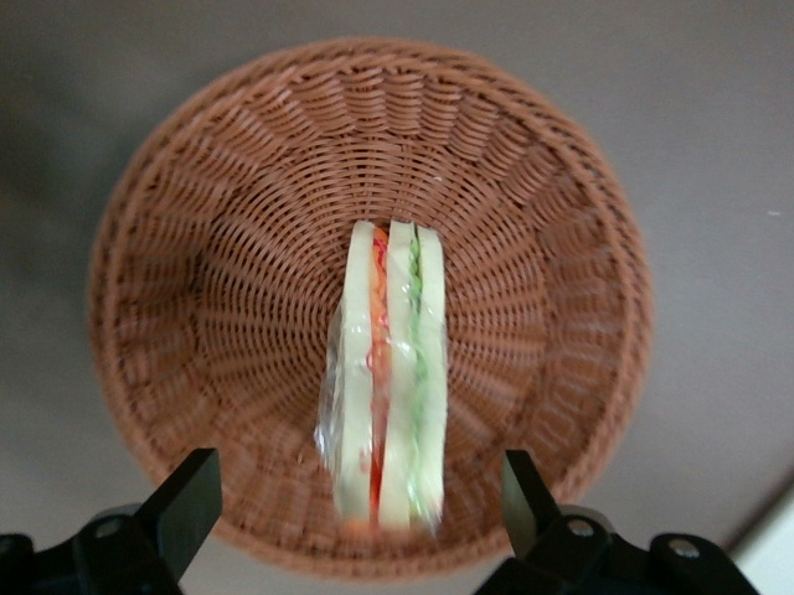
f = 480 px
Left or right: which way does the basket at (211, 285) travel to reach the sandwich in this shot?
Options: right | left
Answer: right
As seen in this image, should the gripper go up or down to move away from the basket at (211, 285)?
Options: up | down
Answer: down
